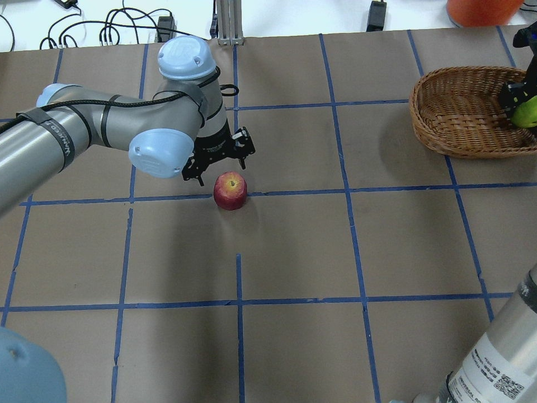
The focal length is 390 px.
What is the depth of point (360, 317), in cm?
76.4
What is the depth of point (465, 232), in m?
0.824
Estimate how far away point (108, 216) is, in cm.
87.9
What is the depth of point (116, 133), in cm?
51.8
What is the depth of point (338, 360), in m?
0.733
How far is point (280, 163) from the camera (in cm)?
90.9
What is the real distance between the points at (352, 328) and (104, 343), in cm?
48.4
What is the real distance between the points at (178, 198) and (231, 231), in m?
0.146
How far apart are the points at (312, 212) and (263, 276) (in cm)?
18.1
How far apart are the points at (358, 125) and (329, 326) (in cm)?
47.8
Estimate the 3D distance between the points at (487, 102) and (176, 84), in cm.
80.2
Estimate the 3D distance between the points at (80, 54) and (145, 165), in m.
0.741
